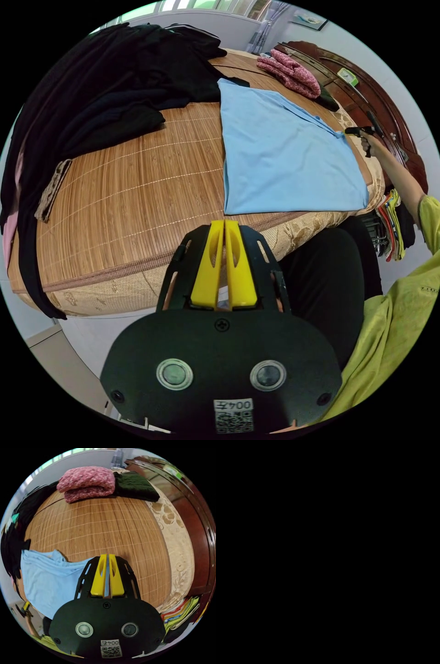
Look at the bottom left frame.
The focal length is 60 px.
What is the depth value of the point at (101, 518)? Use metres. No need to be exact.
0.26 m
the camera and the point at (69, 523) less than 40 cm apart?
yes
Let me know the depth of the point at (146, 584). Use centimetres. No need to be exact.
23 cm
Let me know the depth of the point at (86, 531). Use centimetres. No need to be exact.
25 cm
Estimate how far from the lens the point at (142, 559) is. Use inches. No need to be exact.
10 in
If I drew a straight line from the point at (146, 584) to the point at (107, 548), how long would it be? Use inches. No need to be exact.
9 in
